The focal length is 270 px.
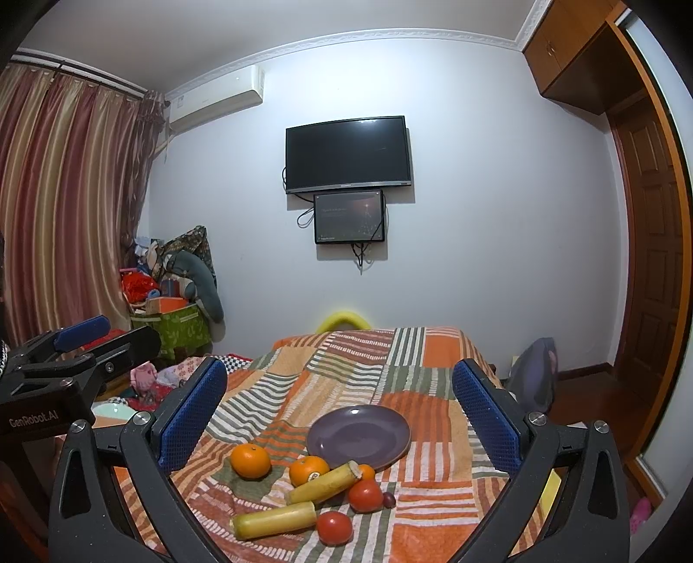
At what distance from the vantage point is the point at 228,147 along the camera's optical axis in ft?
5.25

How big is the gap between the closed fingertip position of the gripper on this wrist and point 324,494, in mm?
285

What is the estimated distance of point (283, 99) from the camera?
1.47 m

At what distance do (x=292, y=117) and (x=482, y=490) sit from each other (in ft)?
6.34

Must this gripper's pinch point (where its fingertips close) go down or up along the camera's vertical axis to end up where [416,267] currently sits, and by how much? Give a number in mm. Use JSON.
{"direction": "up", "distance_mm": 147}

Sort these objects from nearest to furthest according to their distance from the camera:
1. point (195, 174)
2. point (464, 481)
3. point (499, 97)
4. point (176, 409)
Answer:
point (176, 409) → point (464, 481) → point (499, 97) → point (195, 174)

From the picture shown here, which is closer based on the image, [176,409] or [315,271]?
[176,409]

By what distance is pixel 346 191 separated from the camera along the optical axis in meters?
1.43

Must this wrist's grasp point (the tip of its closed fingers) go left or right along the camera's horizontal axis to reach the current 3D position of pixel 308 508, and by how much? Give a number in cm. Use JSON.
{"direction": "left", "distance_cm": 3.9}

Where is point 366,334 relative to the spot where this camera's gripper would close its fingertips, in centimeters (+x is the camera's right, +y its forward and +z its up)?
(9.1, 74.7, -11.8)

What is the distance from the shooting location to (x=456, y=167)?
133.9 centimetres

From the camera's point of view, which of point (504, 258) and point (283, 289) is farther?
point (283, 289)

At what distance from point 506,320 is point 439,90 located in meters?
1.50

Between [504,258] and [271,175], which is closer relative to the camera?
[504,258]

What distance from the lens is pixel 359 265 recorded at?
1.54 m

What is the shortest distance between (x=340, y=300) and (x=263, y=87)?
1.62 metres

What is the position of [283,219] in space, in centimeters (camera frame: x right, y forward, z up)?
(-34.0, 159.6, 41.6)

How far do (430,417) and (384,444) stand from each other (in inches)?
5.49

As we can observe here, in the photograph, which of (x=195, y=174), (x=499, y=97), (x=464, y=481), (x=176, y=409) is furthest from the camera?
(x=195, y=174)

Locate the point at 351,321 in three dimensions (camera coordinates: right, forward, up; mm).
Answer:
(76, 1577, -202)

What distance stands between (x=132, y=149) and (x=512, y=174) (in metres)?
2.70

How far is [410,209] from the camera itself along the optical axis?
1.44 meters

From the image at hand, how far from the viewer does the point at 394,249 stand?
1.49 metres

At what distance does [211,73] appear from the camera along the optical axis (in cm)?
148.0

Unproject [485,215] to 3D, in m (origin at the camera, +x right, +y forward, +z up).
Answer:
(0.850, 1.345, 0.413)

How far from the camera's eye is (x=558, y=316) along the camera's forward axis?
4.301ft

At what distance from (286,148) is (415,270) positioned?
1.05m
